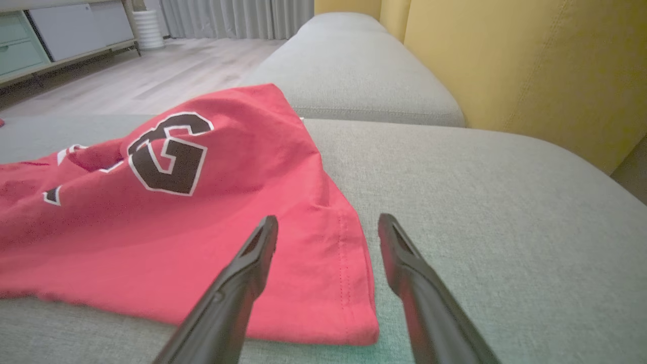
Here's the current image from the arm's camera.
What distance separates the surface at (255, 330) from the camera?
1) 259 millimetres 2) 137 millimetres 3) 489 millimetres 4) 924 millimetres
2

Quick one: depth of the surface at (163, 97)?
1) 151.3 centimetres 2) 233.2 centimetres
1

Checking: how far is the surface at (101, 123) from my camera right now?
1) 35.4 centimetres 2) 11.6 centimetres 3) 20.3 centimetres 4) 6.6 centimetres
1

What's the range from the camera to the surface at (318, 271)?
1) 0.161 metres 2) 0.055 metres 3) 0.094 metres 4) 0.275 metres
1

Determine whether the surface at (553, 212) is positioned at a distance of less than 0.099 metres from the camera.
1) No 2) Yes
1

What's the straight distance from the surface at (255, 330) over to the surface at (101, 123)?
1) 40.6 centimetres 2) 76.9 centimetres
1

